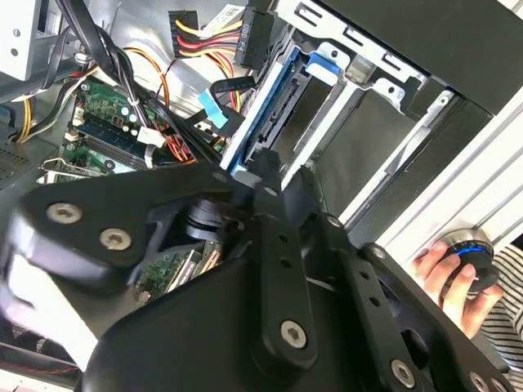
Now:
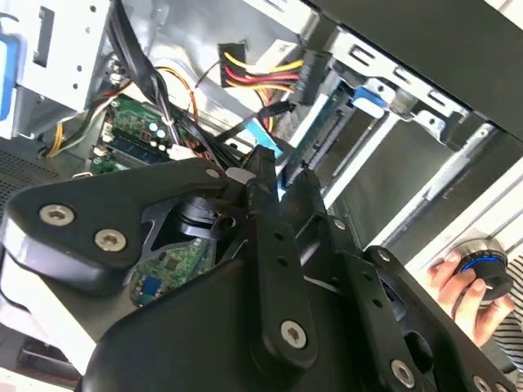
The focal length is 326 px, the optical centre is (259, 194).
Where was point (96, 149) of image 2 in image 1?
[66, 134]
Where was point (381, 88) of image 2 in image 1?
[334, 53]
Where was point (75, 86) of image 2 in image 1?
[14, 52]
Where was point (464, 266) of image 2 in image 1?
[449, 255]
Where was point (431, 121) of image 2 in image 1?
[391, 89]
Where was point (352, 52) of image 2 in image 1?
[298, 11]
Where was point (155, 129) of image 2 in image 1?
[127, 113]
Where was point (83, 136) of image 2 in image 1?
[54, 121]
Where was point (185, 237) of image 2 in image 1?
on the gripper
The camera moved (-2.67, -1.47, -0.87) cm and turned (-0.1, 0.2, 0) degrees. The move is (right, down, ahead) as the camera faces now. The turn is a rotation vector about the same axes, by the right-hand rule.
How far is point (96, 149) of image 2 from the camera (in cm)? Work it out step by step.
Match in image 1: (66, 134)
Lens distortion: small
Without the rotation = (66, 134) rotated by (0.1, -0.2, 0) degrees = (64, 133)
Shift in x = 64 - 96 = -32 px
Pixels from centre = 64 - 259 = -195 px
Depth = (focal length × move right - pixels from centre × move ahead) / shift = (326 × (-2.67) - (-195) × (-0.87)) / (-32) = (-870.42 - 169.65) / (-32) = -1040.07 / (-32) = 32.5 cm
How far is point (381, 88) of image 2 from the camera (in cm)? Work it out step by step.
Match in image 1: (334, 53)
Lens distortion: small
Without the rotation = (334, 53) rotated by (0.1, -0.2, 0) degrees = (333, 52)
Shift in x = 333 - 381 = -48 px
Pixels from centre = 333 - 259 = 74 px
Depth = (focal length × move right - pixels from centre × move ahead) / shift = (326 × (-2.67) - 74 × (-0.87)) / (-48) = (-870.42 - (-64.38)) / (-48) = -806.04 / (-48) = 16.8 cm
